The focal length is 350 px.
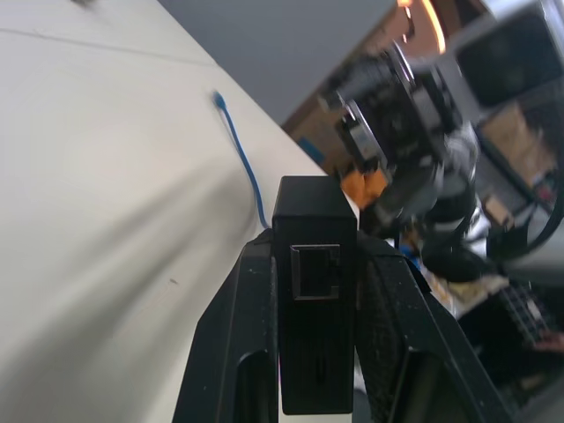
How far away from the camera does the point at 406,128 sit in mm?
189

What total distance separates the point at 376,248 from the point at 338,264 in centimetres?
1.0

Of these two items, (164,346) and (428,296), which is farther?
(164,346)

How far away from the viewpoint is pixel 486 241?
336 millimetres

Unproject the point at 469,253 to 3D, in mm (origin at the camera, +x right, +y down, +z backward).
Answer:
(184, 38, -340)

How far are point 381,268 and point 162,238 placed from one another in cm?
18.6

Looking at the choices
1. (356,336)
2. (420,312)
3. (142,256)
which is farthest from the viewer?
(142,256)

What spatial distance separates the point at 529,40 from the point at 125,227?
0.234 m

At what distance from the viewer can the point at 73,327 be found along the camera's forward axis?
15.4 cm

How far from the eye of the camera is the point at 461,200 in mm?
300

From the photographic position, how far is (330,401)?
0.292 ft

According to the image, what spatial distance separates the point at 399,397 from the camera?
0.062 m

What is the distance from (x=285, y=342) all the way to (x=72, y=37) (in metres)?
0.356

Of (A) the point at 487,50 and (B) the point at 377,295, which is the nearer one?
(B) the point at 377,295

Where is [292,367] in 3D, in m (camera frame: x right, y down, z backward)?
(0.003, 0.038, -0.087)

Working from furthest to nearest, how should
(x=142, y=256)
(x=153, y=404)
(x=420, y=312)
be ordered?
(x=142, y=256) → (x=153, y=404) → (x=420, y=312)

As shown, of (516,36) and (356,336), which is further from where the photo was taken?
(516,36)

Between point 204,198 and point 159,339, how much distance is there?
0.470 ft

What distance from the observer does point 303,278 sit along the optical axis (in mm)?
82

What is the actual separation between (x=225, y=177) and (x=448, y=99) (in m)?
0.226

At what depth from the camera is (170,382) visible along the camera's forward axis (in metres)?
0.170

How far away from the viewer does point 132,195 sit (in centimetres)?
23.7

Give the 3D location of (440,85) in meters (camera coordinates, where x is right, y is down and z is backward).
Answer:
(0.085, -0.069, -0.185)
